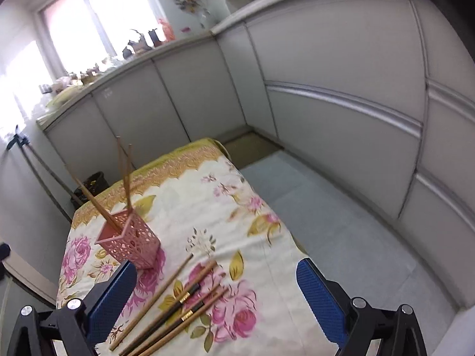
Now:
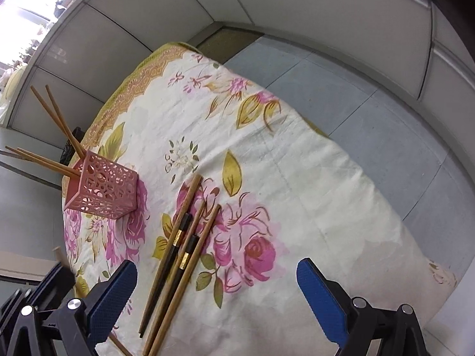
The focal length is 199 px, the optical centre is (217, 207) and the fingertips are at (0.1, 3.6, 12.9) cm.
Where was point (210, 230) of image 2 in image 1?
[214, 300]
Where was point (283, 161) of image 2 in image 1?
[273, 264]
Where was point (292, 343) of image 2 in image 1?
out of view
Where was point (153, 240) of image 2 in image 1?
[162, 296]
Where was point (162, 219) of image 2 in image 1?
[174, 283]
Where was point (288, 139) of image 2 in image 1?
[279, 250]
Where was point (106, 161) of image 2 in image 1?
[142, 222]
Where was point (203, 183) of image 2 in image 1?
[214, 267]
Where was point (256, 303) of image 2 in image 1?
[235, 352]
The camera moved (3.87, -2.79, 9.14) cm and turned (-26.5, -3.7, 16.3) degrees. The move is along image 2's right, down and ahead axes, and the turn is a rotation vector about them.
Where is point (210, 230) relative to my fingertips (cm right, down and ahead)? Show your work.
In image 1: (214, 300)
Lens distortion: too large to triangulate
Depth ≈ 20.9 cm
Right of the camera = (x − centre x) × depth ÷ focal length = (210 − 217) × 20.9 ÷ 199 = -0.7 cm
Down from the camera = (y − centre y) × depth ÷ focal length = (230 − 207) × 20.9 ÷ 199 = 2.4 cm
From the fingertips = (right, down, depth) − fingertips = (-0.7, 2.4, 20.9) − (0.1, 3.6, 12.9) = (-0.8, -1.2, 8.0) cm
Would the fingertips close on that exact spot? no
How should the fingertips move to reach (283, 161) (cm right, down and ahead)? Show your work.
In image 1: (273, 264)
Lens distortion: too large to triangulate
Depth ≈ 18.0 cm
Right of the camera ≈ 6.3 cm
Down from the camera ≈ -4.4 cm
From the fingertips = (right, down, depth) − fingertips = (6.3, -4.4, 18.0) − (0.1, 3.6, 12.9) = (6.2, -8.0, 5.1) cm
Would the fingertips close on that exact spot? no
